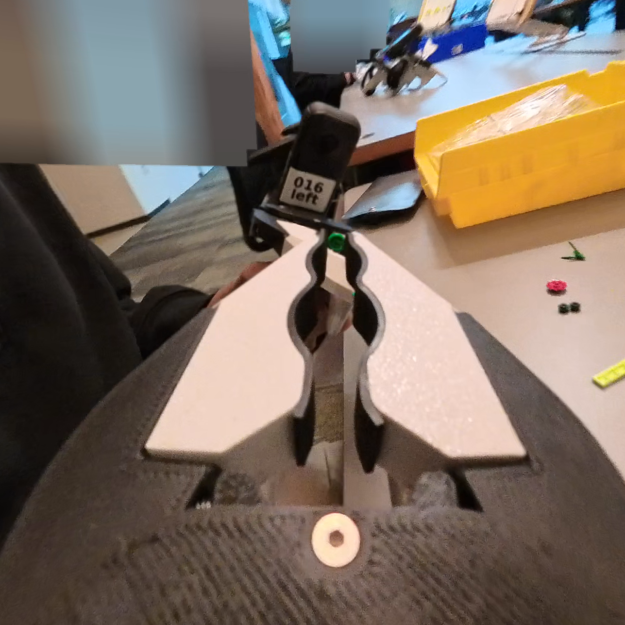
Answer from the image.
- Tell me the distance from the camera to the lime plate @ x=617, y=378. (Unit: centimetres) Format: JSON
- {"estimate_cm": 24.1}
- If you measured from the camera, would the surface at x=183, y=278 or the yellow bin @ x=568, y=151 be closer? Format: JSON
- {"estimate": "yellow bin @ x=568, y=151"}
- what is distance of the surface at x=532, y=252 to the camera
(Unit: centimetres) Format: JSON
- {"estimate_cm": 37.7}
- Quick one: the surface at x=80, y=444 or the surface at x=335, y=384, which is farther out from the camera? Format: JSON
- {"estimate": "surface at x=335, y=384"}
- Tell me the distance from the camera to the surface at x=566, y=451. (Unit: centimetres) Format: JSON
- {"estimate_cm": 6.5}
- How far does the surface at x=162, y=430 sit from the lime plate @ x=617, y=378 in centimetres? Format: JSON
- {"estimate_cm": 27.8}
